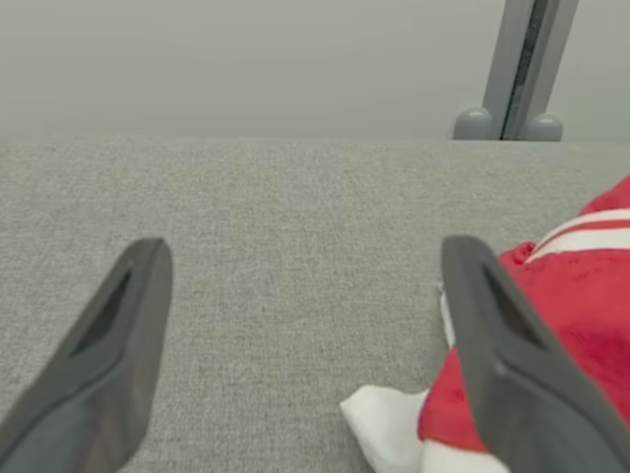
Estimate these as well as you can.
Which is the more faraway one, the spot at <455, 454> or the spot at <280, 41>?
The spot at <280, 41>
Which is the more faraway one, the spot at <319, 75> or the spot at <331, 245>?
The spot at <319, 75>
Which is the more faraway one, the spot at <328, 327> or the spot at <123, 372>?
The spot at <328, 327>
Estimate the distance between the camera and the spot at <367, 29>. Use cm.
67.2 centimeters
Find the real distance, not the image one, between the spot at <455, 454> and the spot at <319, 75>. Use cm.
58.7 centimeters
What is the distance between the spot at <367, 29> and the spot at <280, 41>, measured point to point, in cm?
8.8 centimeters
